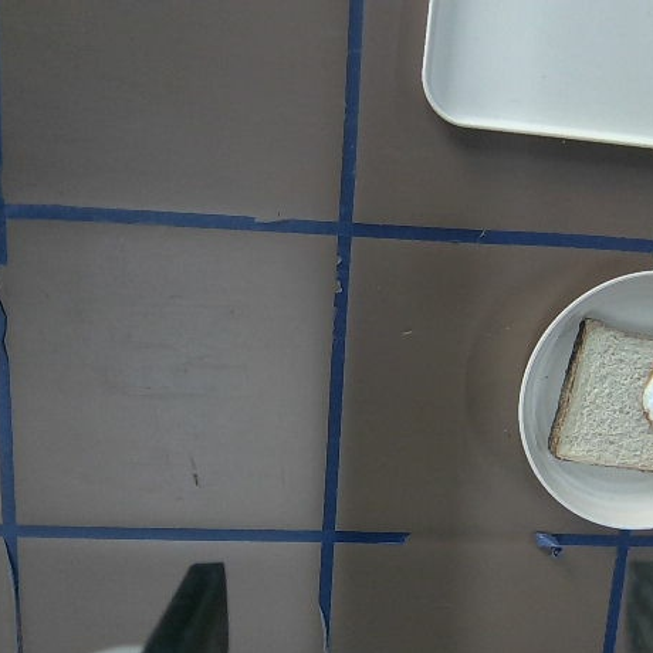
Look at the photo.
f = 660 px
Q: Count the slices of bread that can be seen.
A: There is one slice of bread in view.
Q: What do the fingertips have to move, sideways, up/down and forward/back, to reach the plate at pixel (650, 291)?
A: 19.2 cm right, then 5.8 cm up, then 33.5 cm forward
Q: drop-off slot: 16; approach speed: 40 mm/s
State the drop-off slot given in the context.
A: The drop-off slot is 16.
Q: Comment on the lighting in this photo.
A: Dim and uneven, with soft shadows.
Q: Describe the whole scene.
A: A brownish-grey surface is divided into a grid by strips of blue tape. A round white dish holding a slice of bread is at the right edge, and part of a white tray with rounded corners is at the top right. Dark, blurry shapes that look like gripper fingers show along the bottom edge.
